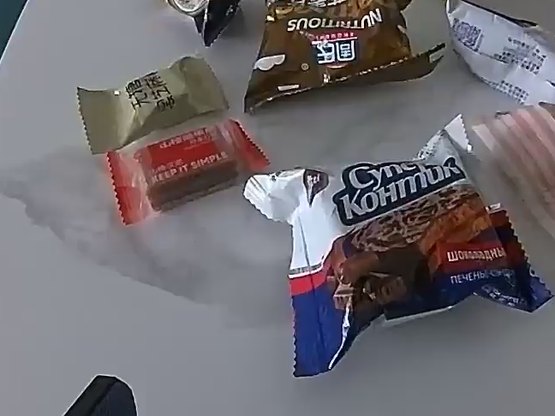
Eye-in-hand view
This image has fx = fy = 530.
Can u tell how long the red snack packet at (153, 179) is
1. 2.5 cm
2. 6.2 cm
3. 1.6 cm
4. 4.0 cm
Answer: 2. 6.2 cm
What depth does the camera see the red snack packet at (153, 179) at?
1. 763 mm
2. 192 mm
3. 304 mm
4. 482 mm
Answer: 2. 192 mm
